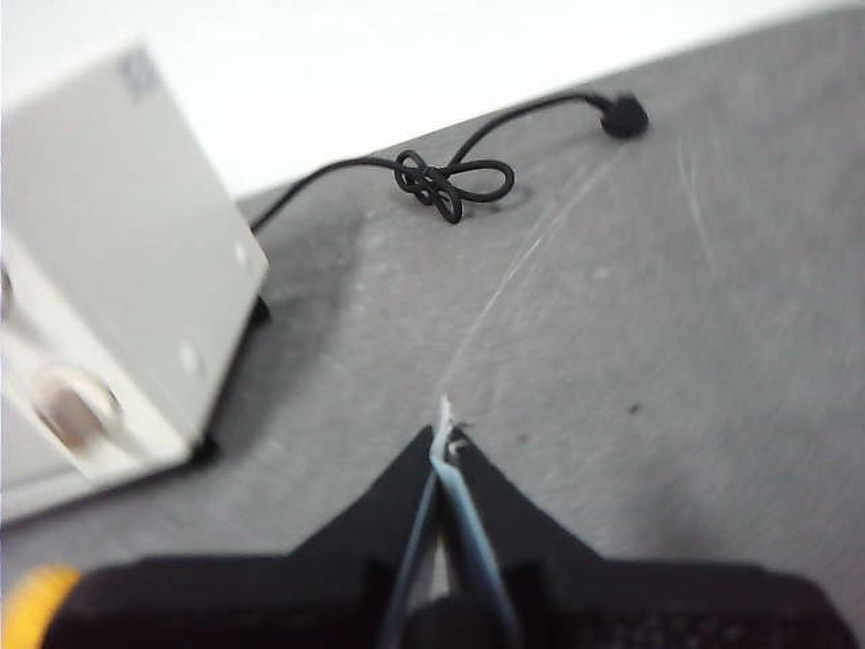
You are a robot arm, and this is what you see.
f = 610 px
**How far must the arm move sideways so the gripper is aligned with the corn at x=34, y=595? Write numbers in words.**
left one hundred ninety-seven millimetres

**Suppose you drive the end effector forward by 78 millimetres. Would you still come up short of the corn at x=34, y=595? True or false?**
true

**Left or right of the gripper: the oven at x=123, y=244?**
left

**Do the fingers need to come up or go down in the wrist cam's view to aim at the corn at x=34, y=595?**
down

**find the forward offset of the oven at x=123, y=244 from the fingertips along the gripper's axis
Write numbers in words.**
one hundred ninety-eight millimetres

